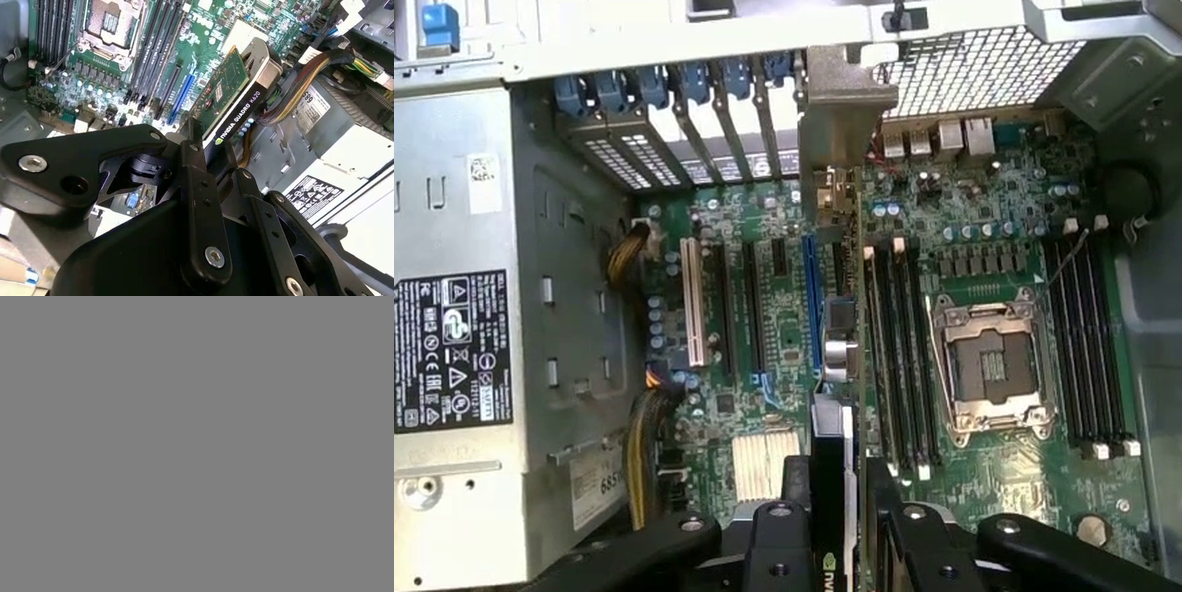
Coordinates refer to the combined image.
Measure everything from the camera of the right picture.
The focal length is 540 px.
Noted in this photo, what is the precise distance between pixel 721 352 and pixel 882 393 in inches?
4.41

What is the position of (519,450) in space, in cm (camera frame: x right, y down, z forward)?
(-11.0, 6.4, 21.9)

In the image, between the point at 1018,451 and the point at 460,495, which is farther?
the point at 1018,451

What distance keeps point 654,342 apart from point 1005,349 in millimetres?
235

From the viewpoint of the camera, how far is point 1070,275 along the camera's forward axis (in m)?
0.357

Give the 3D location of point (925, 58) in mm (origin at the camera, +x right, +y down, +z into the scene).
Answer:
(64, -111, 251)

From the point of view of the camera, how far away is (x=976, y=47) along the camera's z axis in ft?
0.795

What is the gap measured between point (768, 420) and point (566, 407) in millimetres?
139

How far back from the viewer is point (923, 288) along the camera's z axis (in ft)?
1.184

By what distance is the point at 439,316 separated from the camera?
8.84 inches

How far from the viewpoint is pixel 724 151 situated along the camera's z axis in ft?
1.049

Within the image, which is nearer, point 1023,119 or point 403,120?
point 403,120

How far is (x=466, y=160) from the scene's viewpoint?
0.231 metres

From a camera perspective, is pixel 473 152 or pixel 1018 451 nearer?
pixel 473 152

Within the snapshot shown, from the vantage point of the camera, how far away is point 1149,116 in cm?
29.4

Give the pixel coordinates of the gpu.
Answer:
(831, 521)

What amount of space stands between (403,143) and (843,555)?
244 millimetres

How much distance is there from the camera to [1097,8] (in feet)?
0.779
